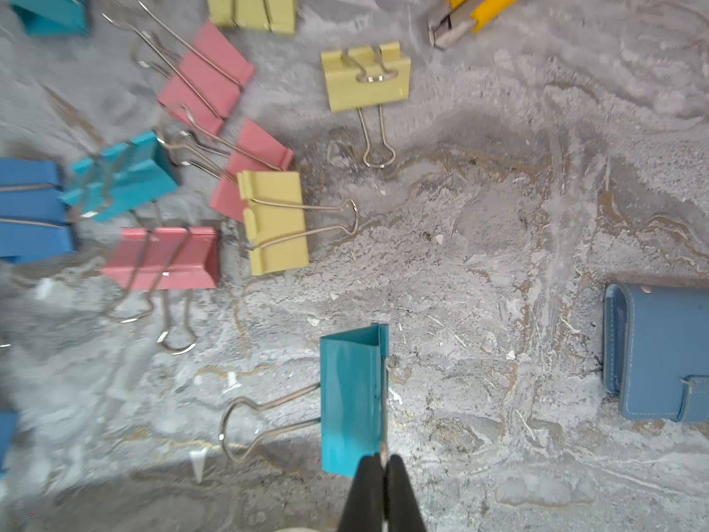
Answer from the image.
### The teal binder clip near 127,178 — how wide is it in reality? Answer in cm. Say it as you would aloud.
Four centimetres.

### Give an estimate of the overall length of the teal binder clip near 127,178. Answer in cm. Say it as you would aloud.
Six centimetres.

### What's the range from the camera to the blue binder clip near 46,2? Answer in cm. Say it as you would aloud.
Twenty centimetres.

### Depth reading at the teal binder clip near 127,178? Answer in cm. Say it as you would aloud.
Twenty centimetres.

